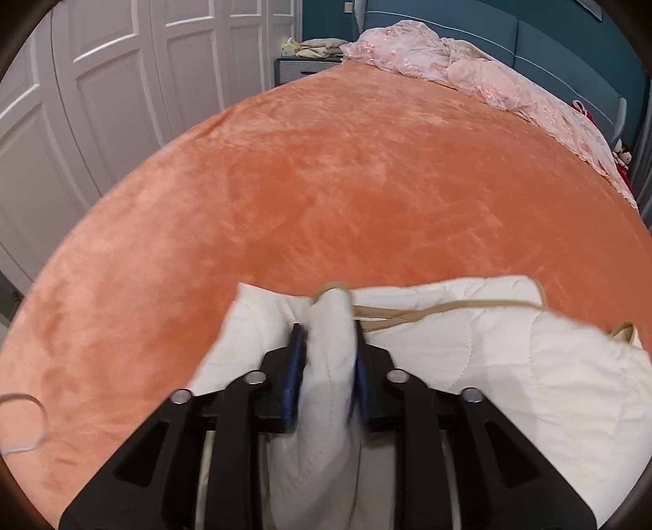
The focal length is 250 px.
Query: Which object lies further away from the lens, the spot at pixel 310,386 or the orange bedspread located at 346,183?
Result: orange bedspread located at 346,183
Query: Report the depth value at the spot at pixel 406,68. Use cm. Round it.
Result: 75
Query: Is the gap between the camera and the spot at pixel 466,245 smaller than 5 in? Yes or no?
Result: No
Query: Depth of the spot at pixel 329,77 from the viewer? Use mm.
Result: 583
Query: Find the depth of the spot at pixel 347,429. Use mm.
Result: 79
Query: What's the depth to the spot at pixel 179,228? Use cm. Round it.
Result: 18
